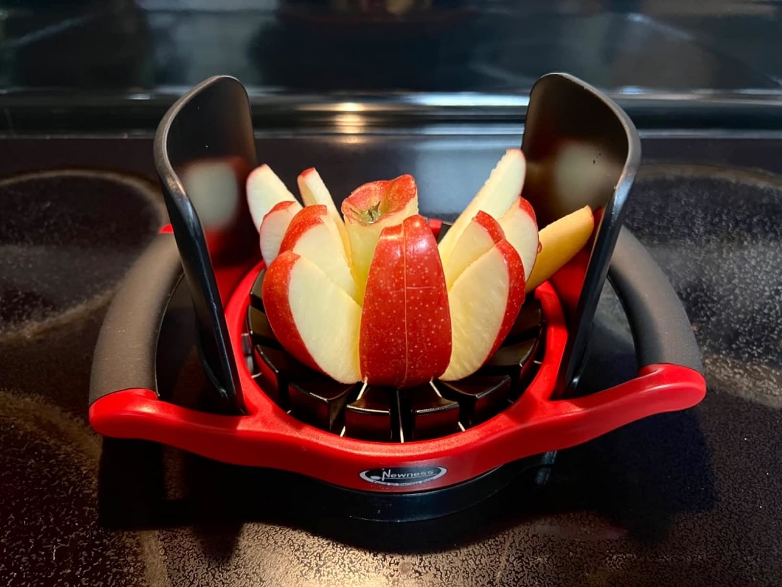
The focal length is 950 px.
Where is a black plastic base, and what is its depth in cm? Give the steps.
Position in the image: (393, 402)
Endpoints: (259, 383), (526, 386)
Apparent span = √((526 − 259)² + (386 − 383)²) = 267 px
Physical span ≈ 8.5 cm
Distance from the camera = focal length × physical span / apparent span = 950 × 8.5 / 267 = 30.2 cm
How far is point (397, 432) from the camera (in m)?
0.299
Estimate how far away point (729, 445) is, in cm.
33.8
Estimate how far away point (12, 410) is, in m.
0.348
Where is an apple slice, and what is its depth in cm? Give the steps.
Position in the image: (404, 309)
Endpoints: (401, 386), (410, 217)
Apparent span = √((410 − 401)² + (386 − 217)²) = 169 px
Physical span ≈ 5.1 cm
Distance from the camera = focal length × physical span / apparent span = 950 × 5.1 / 169 = 28.7 cm
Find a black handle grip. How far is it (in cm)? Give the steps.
Position in the image: (135, 322)
Endpoints: (92, 403), (170, 234)
Apparent span = √((170 − 92)² + (403 − 234)²) = 186 px
Physical span ≈ 6.1 cm
Distance from the camera = focal length × physical span / apparent span = 950 × 6.1 / 186 = 31.2 cm
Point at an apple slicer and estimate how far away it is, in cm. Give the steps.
Position in the image: (389, 421)
Endpoints: (98, 341), (685, 318)
Apparent span = √((685 − 98)² + (341 − 318)²) = 587 px
Physical span ≈ 18.4 cm
Distance from the camera = focal length × physical span / apparent span = 950 × 18.4 / 587 = 29.8 cm
